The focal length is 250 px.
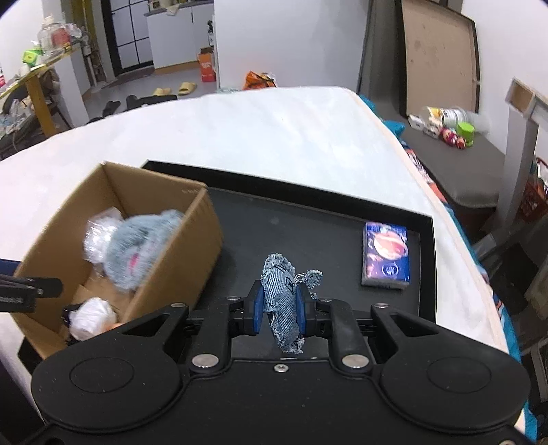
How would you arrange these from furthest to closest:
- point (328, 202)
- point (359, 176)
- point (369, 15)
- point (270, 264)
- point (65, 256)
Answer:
point (369, 15), point (359, 176), point (328, 202), point (65, 256), point (270, 264)

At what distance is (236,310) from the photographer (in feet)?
0.319

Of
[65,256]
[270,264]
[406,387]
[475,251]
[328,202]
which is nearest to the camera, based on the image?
[406,387]

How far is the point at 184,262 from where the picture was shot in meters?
0.189

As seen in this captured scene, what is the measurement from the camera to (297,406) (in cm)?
4.3

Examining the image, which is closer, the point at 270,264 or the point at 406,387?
the point at 406,387

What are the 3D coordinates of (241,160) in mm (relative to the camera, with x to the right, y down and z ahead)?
(-63, -105, 395)

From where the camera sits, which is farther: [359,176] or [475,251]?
[475,251]

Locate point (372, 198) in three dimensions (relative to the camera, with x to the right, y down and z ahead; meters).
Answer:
(0.126, -0.038, 0.336)

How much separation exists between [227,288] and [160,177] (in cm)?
12.8

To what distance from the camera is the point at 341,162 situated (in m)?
0.386

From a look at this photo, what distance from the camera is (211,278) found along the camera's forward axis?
0.259 metres

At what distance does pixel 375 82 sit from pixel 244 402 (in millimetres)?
761

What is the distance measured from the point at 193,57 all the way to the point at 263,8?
1441 mm

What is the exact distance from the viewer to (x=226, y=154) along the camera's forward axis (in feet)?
1.330

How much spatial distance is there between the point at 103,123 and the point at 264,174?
0.522m

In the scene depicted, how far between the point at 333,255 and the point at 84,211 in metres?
0.282

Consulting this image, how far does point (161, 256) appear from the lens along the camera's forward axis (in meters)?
0.163

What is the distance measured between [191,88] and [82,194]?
6.144 ft

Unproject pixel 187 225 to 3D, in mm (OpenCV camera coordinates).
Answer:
(-71, 0, 186)

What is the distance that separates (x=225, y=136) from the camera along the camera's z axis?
1.453 ft

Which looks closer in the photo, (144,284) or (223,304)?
(223,304)

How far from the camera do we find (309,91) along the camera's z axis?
0.575 metres
